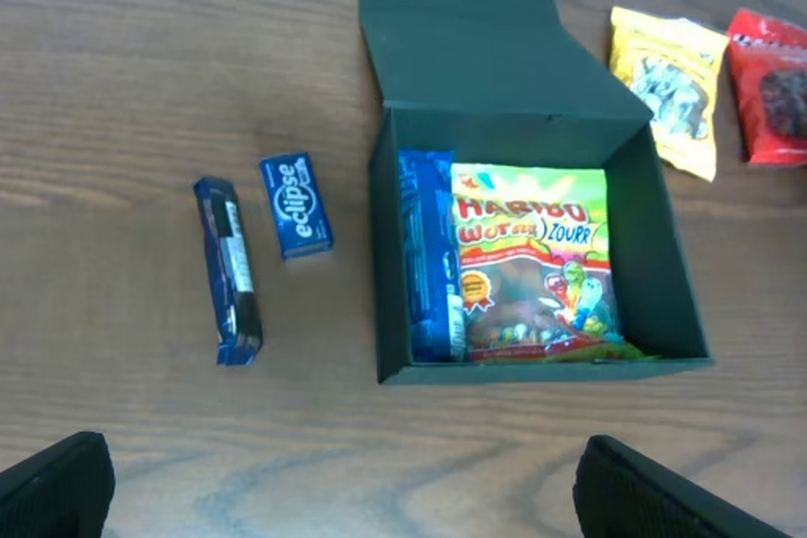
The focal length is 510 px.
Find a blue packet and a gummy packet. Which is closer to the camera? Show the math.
Blue packet: at (230, 279), depth ≈ 34.9 cm
Gummy packet: at (665, 49), depth ≈ 46.7 cm
Depths: 34.9 < 46.7
Closer: blue packet
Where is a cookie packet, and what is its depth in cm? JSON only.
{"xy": [782, 60], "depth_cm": 47.5}
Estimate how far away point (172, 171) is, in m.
0.40
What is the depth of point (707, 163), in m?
0.44
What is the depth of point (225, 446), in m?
0.34
